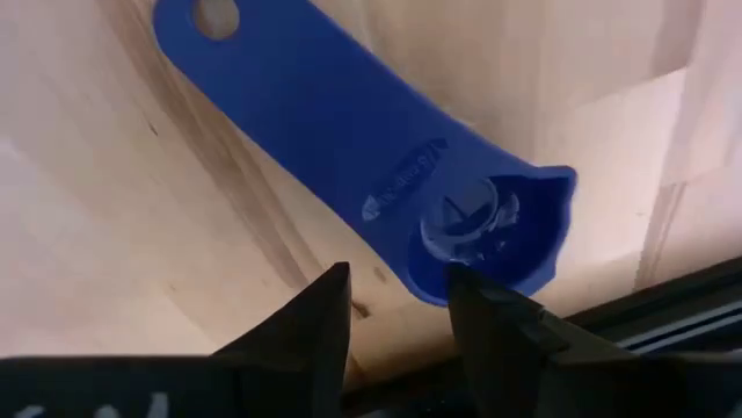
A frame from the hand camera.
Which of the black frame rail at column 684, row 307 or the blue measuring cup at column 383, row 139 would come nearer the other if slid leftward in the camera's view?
the black frame rail
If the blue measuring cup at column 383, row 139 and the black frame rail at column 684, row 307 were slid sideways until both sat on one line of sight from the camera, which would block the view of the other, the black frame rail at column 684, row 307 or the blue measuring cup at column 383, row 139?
the blue measuring cup
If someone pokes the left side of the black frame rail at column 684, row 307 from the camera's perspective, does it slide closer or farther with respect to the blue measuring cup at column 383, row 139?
farther
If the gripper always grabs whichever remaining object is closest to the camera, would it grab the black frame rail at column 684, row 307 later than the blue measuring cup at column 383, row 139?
yes
